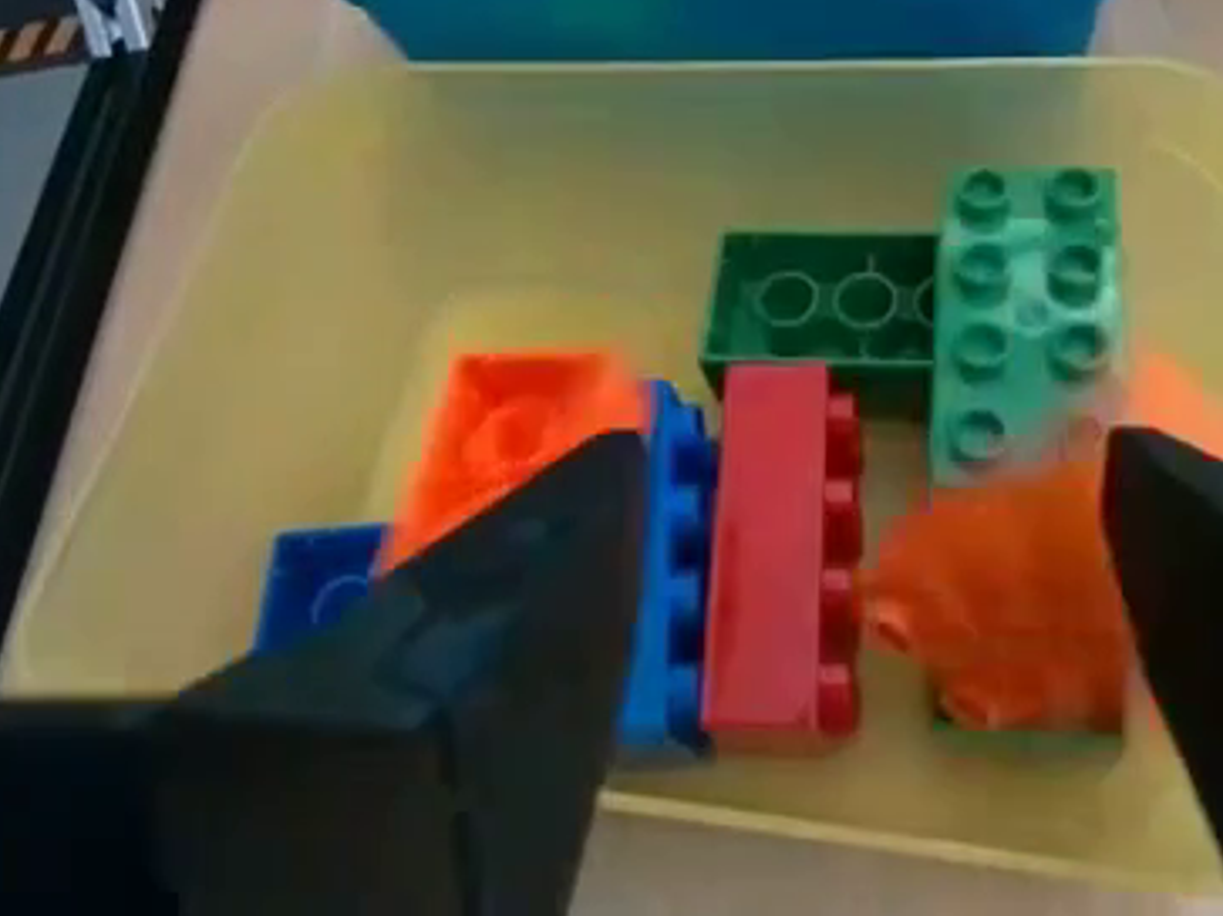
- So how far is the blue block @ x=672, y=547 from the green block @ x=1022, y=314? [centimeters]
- 7.1 cm
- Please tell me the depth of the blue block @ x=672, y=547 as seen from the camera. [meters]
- 0.185 m
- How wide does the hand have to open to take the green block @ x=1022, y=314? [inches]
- 1.2 in
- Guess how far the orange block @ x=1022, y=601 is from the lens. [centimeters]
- 16.6 cm
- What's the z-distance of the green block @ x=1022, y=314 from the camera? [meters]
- 0.185 m
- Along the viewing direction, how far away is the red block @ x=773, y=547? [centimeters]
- 18.1 cm
